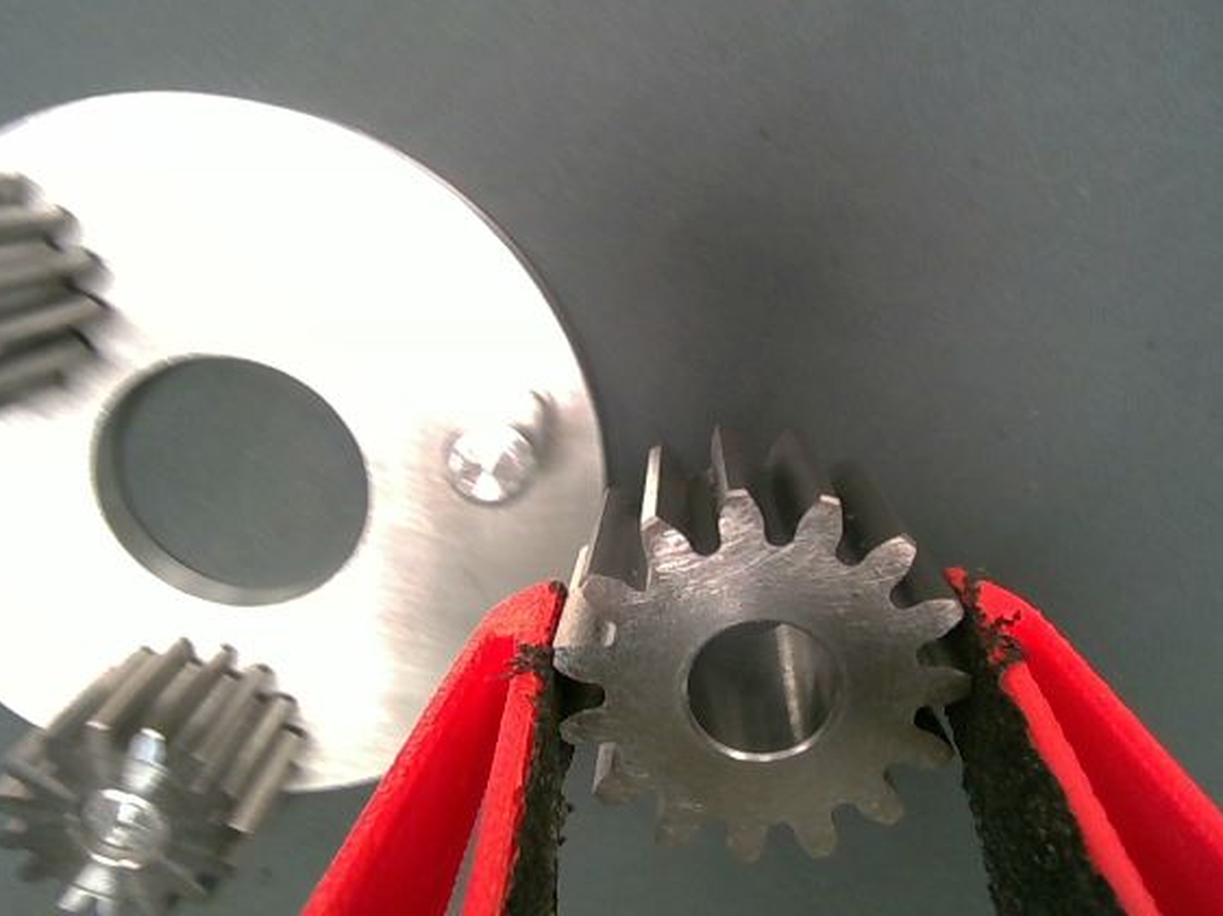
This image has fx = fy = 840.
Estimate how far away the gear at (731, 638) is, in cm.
8.4
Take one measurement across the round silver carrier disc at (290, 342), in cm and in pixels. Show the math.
Actual span ≈ 10.8 cm
Edge pixels: (290, 112), (290, 690)
Span in pixels = 690 - 112 = 578 px
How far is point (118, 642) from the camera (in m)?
0.16
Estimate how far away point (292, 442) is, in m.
0.16
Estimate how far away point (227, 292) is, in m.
0.14
